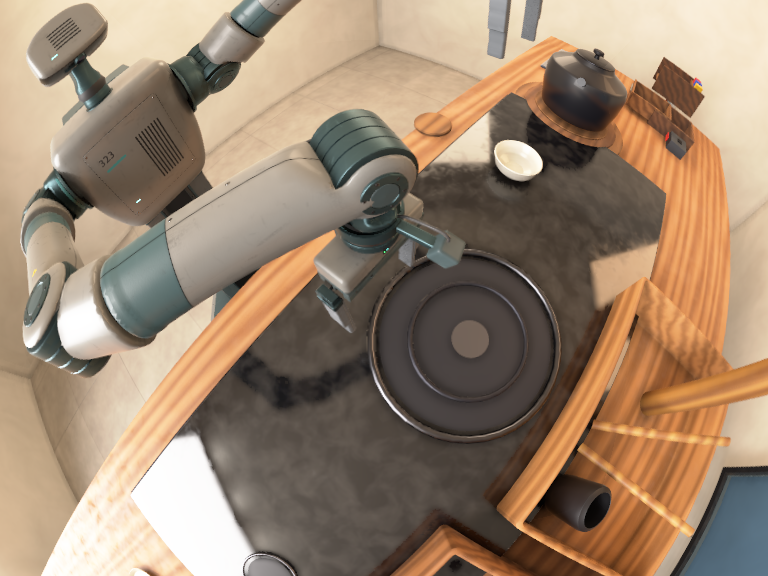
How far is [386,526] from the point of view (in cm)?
43.2

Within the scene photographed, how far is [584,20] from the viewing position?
1.329m

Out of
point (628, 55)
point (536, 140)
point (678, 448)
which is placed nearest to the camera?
point (678, 448)

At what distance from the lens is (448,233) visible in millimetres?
265

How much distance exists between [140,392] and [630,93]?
294.0 centimetres

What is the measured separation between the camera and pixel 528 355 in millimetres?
537

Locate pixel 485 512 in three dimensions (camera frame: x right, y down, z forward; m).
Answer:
(0.176, 0.389, 0.433)

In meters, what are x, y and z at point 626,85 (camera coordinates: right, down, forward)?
(1.198, -1.001, 1.004)

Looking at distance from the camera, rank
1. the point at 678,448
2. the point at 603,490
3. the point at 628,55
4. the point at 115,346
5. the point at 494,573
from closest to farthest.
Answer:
1. the point at 115,346
2. the point at 494,573
3. the point at 603,490
4. the point at 678,448
5. the point at 628,55

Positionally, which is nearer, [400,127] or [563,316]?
[563,316]

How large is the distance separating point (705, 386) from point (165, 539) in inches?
42.47

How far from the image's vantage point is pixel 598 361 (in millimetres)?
481

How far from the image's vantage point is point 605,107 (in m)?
0.660

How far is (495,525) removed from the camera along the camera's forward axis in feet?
1.380

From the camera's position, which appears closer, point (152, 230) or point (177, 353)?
point (152, 230)

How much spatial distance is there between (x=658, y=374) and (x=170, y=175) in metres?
1.187

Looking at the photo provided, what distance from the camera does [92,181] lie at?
40.1cm

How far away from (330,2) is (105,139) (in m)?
2.701

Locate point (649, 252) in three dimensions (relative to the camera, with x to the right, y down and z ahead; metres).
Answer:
(0.688, -0.092, 0.613)

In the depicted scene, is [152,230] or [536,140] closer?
[152,230]

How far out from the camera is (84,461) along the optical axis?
1.218 m

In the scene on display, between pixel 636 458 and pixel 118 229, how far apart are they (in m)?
3.018

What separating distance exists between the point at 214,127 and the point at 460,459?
2648mm
